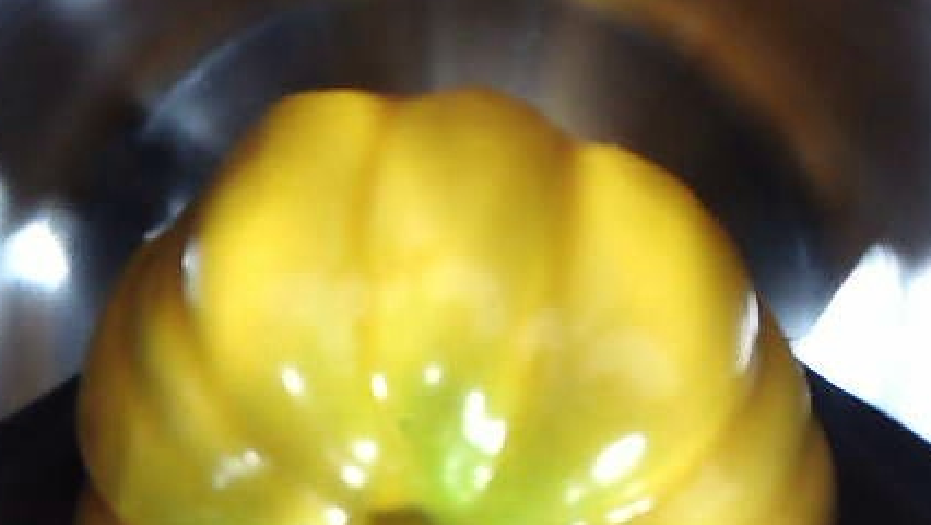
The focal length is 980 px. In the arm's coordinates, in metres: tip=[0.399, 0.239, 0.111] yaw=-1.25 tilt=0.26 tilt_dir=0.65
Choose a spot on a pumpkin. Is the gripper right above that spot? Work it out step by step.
Pumpkin: at (457, 394)
Spot straight below the gripper: (447, 384)
Error right in the picture ≈ 0.004 m
Error up in the picture ≈ 0.018 m
Picture right, in the arm's axes = (cos(yaw), sin(yaw)) = (cos(-1.25), sin(-1.25)) = (0.315, -0.949)
Picture up, in the arm's axes = (-sin(yaw), cos(yaw)) = (0.949, 0.315)
Move = error right · picture right + error up · picture up = 0.004 · (0.315, -0.949) + 0.018 · (0.949, 0.315) = (0.018, 0.002) m
Target = tip + move = (0.399, 0.239) + (0.018, 0.002) = (0.417, 0.241) m
Distance to move = √(0.018² + 0.002²) = 0.018 m
Lined up (within 0.02 m)? 0.018 < 0.02, so yes
